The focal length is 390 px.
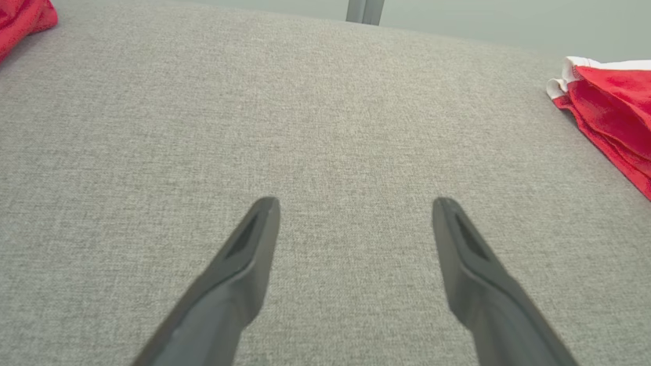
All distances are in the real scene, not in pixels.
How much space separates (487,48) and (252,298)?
42.7 centimetres

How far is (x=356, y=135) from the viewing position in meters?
0.244

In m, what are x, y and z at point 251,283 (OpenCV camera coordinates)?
(-0.016, 0.022, 0.084)

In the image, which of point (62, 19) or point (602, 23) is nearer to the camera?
point (62, 19)

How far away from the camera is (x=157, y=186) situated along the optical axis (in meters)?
0.195

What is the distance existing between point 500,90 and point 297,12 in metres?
0.501

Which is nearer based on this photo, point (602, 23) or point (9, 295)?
point (9, 295)

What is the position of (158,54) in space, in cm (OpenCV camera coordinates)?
(-12.3, -9.6, 28.8)

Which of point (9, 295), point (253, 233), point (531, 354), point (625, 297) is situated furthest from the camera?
point (625, 297)

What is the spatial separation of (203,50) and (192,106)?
0.262 feet

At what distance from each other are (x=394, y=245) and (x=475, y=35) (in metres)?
0.754

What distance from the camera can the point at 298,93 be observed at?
27.2 cm

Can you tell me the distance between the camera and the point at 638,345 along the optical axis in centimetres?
17.1

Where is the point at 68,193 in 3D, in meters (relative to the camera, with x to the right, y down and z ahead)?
(-0.122, 0.005, 0.184)

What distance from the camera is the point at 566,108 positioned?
307mm

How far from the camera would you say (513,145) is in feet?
0.857

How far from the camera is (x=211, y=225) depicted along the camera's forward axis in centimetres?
18.3

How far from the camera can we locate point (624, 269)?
7.82 inches

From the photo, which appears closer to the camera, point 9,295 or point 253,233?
point 253,233

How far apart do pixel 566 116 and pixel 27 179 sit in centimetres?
36.9

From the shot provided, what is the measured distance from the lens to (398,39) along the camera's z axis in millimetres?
396

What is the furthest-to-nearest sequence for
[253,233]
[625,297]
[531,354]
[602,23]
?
[602,23], [625,297], [253,233], [531,354]

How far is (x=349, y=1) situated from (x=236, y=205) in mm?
641
